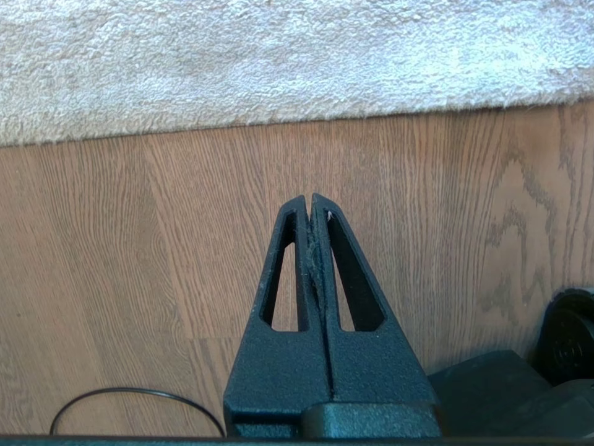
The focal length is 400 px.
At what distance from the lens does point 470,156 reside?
446 mm

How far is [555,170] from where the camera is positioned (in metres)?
0.45

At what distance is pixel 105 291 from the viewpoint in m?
0.52

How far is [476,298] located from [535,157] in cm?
18.4

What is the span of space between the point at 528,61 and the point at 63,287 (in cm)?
59.4

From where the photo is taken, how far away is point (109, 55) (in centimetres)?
39.0

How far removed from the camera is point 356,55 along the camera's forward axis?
1.292ft

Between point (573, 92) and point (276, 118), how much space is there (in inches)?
11.18

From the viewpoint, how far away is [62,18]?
0.38 meters

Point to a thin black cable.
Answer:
[137,390]

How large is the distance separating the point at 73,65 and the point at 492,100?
0.42 m

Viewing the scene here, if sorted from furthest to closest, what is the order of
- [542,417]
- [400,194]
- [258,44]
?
[400,194] → [258,44] → [542,417]

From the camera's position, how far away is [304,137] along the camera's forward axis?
0.44 meters

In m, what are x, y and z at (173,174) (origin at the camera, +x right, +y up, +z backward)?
(-0.142, 0.055, -0.451)

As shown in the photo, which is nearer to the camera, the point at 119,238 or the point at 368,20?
the point at 368,20

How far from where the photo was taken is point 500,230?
481 millimetres

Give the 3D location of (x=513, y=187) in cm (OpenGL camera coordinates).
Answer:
(24.0, 3.9, -46.0)
